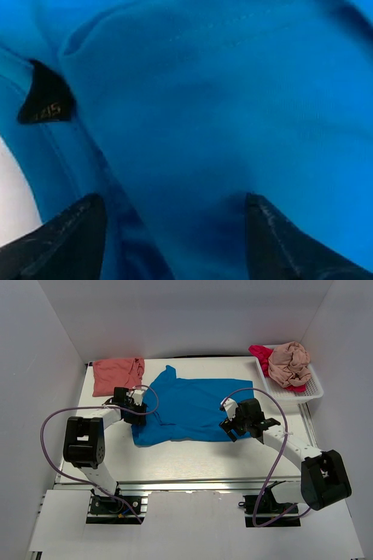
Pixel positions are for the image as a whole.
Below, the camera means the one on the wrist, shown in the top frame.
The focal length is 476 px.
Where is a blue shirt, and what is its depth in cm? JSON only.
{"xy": [296, 63], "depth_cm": 13.7}
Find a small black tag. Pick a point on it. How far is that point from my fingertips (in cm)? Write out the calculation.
Where the fingertips would meet: pixel (172, 205), depth ≈ 14.9 cm
Small black tag: pixel (45, 105), depth ≈ 12.9 cm
Ahead = object depth - fingertip depth = 12.9 - 14.9 = -2.0 cm
Right of the fingertips ≈ -3.4 cm
Down from the fingertips ≈ -2.9 cm
Total distance = √(ahead² + right² + down²) = √((-2.0)² + (-3.4)² + (-2.9)²) = 4.9 cm
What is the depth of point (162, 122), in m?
0.136
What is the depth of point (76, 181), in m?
0.141
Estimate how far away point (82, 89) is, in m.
0.129
